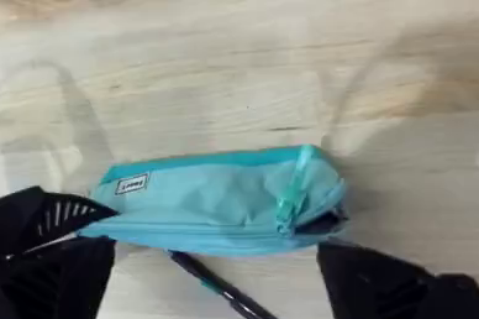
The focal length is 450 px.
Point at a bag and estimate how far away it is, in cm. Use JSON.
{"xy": [241, 203], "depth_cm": 34.4}
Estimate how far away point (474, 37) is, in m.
0.332
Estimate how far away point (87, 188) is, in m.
0.484
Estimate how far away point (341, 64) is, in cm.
36.9
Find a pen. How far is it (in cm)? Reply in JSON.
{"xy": [245, 304], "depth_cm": 43.4}
